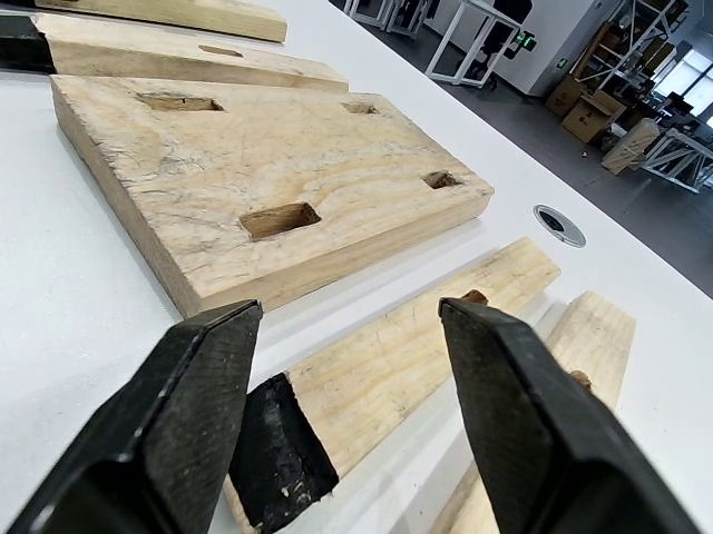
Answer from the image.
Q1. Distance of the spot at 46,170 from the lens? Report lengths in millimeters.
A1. 150

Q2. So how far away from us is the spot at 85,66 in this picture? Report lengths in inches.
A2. 7

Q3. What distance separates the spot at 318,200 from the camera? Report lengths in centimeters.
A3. 17

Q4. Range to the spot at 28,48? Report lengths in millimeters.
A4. 170

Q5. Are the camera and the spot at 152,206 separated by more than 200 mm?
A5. No

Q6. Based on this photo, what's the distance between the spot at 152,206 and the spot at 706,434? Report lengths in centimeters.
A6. 34

